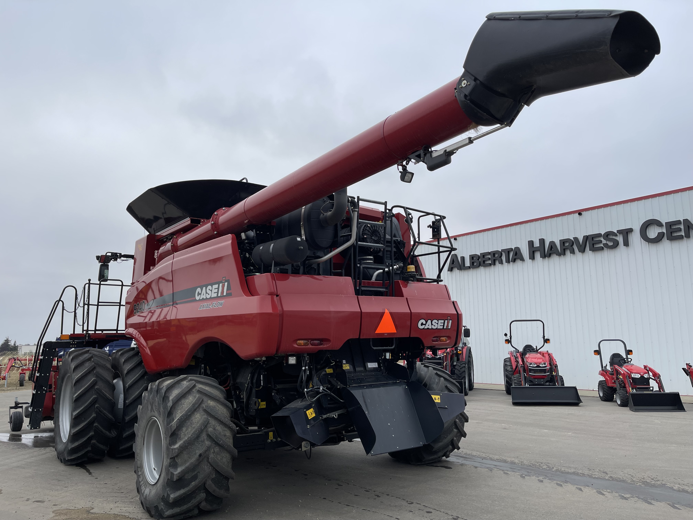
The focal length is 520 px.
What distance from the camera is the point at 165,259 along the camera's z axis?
238 inches

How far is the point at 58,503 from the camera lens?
15.2ft

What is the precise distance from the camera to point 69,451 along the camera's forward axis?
6.10m

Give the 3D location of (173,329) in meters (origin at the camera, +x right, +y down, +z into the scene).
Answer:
(-1.76, 0.70, 5.29)

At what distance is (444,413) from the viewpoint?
194 inches

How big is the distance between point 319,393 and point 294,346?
0.59 metres

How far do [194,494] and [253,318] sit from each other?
142 cm

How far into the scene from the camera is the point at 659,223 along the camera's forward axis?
49.8 feet

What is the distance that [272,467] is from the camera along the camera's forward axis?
602cm

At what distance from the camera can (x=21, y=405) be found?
30.0ft

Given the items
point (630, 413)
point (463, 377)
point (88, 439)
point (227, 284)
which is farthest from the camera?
point (463, 377)

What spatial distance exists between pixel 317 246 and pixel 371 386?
4.63 feet

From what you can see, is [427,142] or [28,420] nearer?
[427,142]

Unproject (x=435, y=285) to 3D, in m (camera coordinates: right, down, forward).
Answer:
(1.00, 0.29, 5.80)

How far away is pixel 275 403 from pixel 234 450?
3.00 feet

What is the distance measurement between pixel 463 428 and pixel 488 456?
1005 millimetres

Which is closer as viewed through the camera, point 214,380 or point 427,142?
point 427,142

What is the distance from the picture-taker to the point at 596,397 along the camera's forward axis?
14.3 metres

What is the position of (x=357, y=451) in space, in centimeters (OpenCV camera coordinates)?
(14, 256, 696)

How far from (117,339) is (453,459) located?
5.66m

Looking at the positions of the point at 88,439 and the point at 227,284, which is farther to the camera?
the point at 88,439

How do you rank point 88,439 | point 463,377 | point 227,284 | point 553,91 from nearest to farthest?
point 553,91 → point 227,284 → point 88,439 → point 463,377

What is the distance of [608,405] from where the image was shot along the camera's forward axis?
1222 cm
